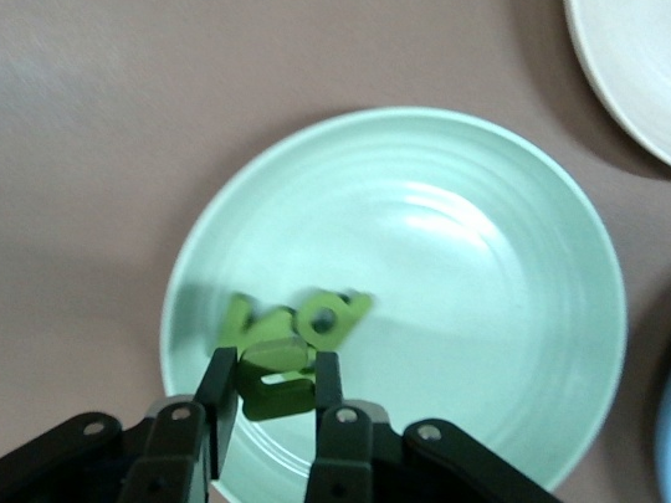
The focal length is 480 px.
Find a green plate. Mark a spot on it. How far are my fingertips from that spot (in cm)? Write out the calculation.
Where the fingertips would meet: at (275, 392), depth ≈ 16.4 cm
Green plate: at (428, 210), depth ≈ 21.5 cm
Forward = object depth - fingertip depth = 21.5 - 16.4 = 5.1 cm
Right of the fingertips ≈ 6.5 cm
Down from the fingertips ≈ -6.2 cm
Total distance = √(forward² + right² + down²) = √(5.1² + 6.5² + (-6.2)²) = 10.3 cm
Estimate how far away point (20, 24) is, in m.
0.20
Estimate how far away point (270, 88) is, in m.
0.21
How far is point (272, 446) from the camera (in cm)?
21.7
